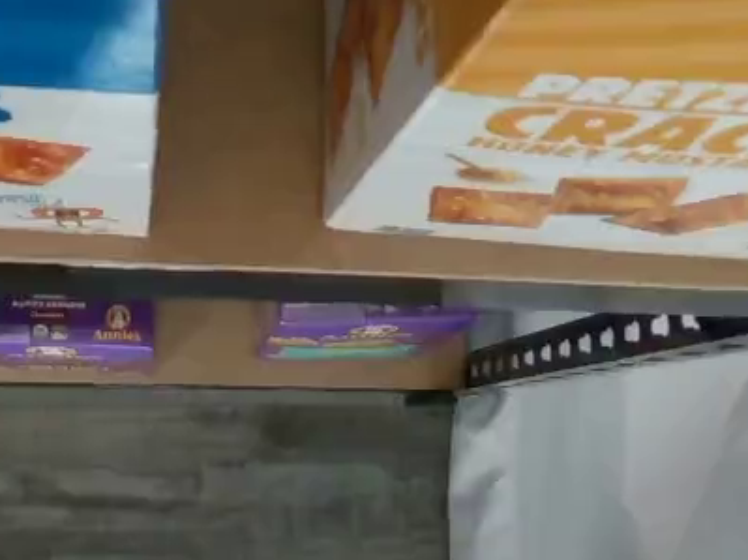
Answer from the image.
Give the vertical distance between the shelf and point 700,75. 0.15m.
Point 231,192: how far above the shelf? 0.00m.
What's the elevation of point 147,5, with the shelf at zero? 0.17m.
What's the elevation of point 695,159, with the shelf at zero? 0.10m.
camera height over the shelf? 0.31m.
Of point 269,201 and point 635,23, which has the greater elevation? Point 635,23.
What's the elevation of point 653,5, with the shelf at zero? 0.17m.
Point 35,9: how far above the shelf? 0.17m.
